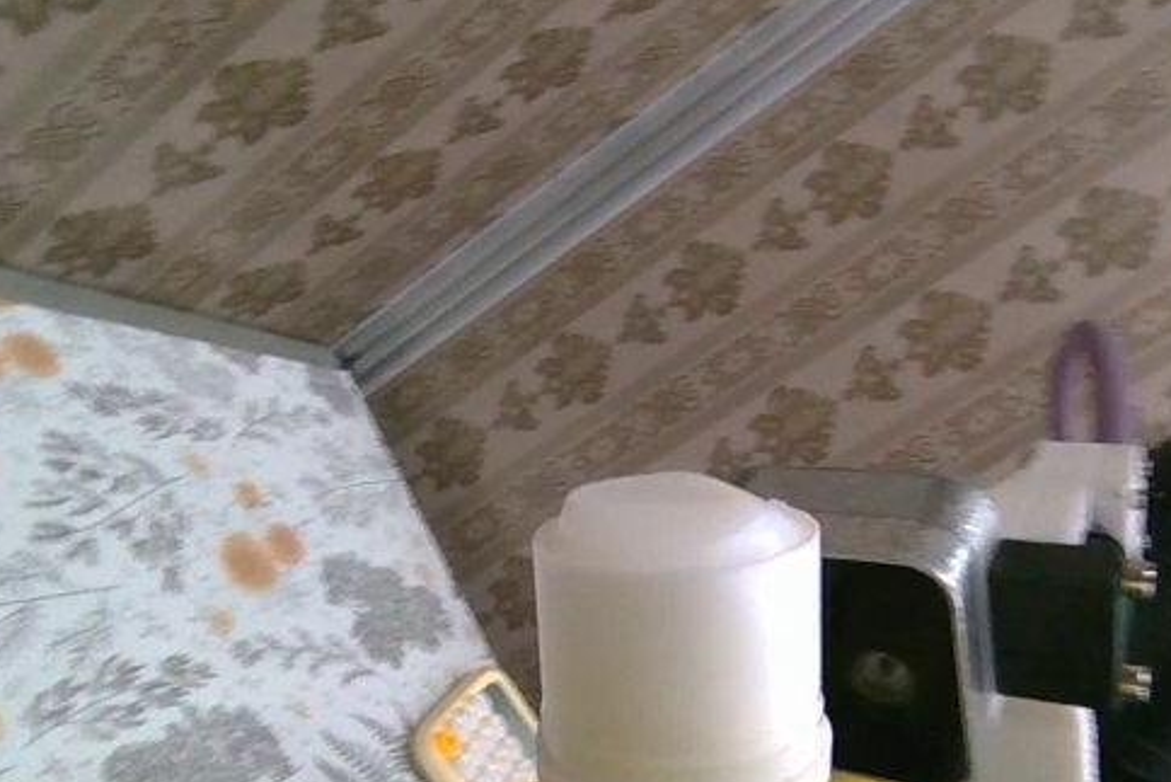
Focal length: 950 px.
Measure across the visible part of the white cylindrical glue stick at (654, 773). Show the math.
Actual size ≈ 2.3 cm
Opposite edges: (540, 776), (827, 770)
Apparent size = sqrt((827 - 540)^2 + (776 - 770)^2) = 287 px
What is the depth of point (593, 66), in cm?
67.1
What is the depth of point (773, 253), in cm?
75.5
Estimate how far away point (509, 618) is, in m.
0.818
